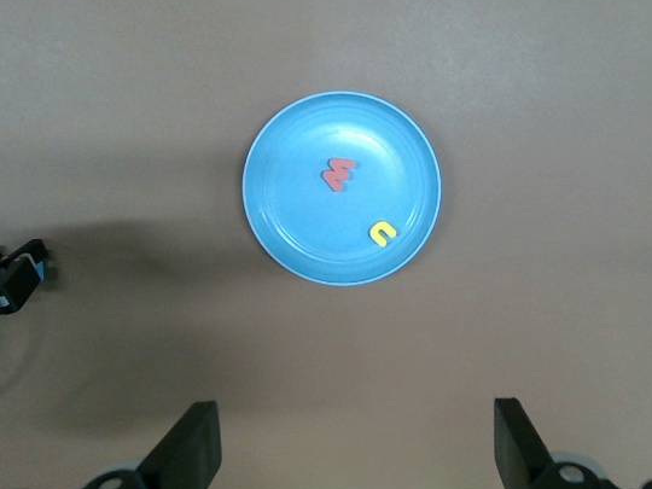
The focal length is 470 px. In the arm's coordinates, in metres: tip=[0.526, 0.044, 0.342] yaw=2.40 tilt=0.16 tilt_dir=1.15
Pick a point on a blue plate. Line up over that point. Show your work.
Blue plate: pixel (342, 185)
Going straight down, the gripper lands at: (358, 207)
Error right in the image ~ -0.015 m
Error up in the image ~ 0.024 m
Image right, in the arm's axes = (cos(yaw), sin(yaw)) = (cos(2.40), sin(2.40)) = (-0.737, 0.675)
Image up, in the arm's axes = (-sin(yaw), cos(yaw)) = (-0.675, -0.737)
Move = error right * image right + error up * image up = -0.015 * (-0.737, 0.675) + 0.024 * (-0.675, -0.737) = (-0.005, -0.028) m
Target = tip + move = (0.526, 0.044) + (-0.005, -0.028) = (0.521, 0.016) m
Length of the move = sqrt((-0.005)**2 + (-0.028)**2) = 0.028 m
Lined up before moving (within 0.02 m)? 0.028 >= 0.02, so no
